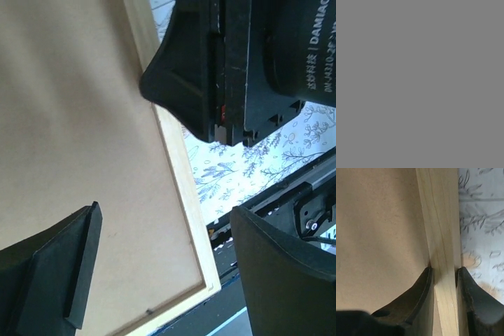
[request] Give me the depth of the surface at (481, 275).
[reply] 16.9 centimetres.
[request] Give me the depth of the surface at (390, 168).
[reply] 12.6 centimetres.
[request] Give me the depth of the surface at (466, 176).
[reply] 12.1 centimetres.
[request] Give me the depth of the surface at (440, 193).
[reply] 11.3 centimetres.
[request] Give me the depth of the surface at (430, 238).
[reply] 13.3 centimetres.
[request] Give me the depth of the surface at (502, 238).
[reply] 13.9 centimetres.
